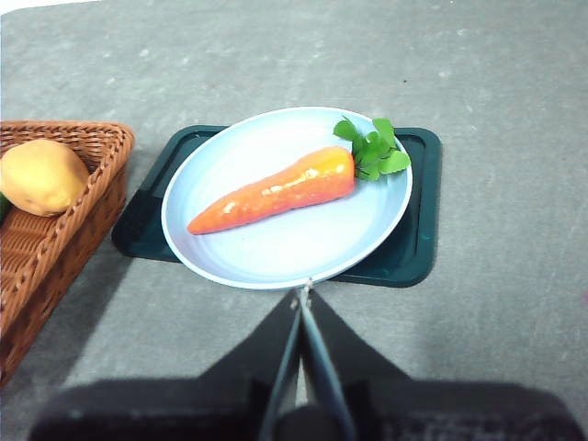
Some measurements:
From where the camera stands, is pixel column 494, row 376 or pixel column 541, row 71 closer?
Pixel column 494, row 376.
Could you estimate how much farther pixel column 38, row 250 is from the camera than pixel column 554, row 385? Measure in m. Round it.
0.05 meters.
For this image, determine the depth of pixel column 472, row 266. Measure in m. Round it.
0.29 meters.
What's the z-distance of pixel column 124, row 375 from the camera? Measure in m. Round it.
0.28 meters.
